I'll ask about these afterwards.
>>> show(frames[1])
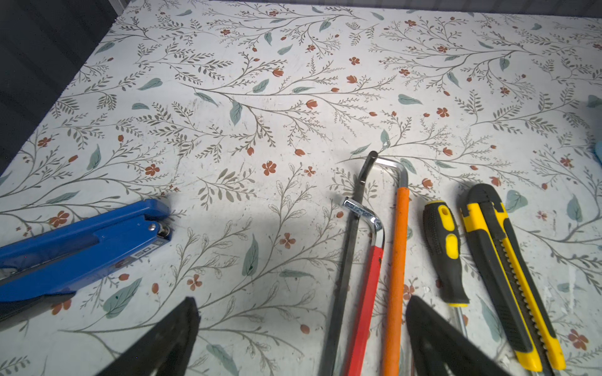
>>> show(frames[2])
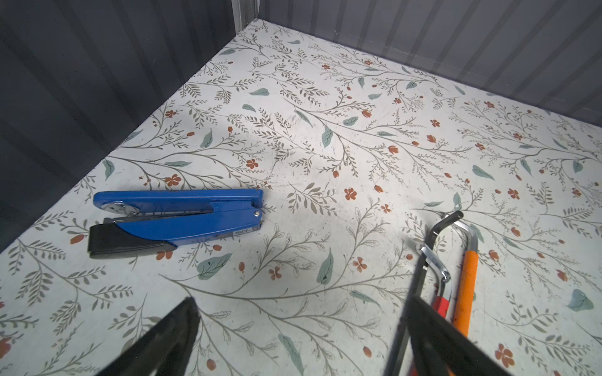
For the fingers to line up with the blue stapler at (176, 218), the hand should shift 11.3 cm to the left.
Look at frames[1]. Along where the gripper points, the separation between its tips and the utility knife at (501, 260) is 7.9 cm.
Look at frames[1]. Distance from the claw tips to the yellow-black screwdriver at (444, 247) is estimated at 15.4 cm.
